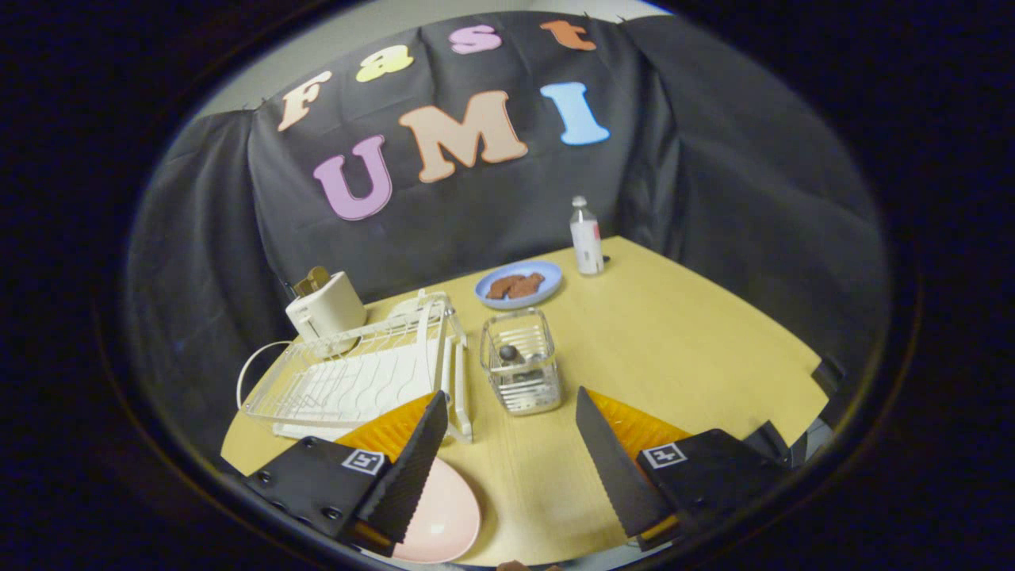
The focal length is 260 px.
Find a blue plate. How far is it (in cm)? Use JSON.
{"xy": [523, 268], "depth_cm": 66.3}
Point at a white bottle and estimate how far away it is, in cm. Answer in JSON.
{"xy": [583, 220], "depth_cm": 50.2}
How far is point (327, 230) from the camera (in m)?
0.70
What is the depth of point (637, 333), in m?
0.35
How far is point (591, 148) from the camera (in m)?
0.68
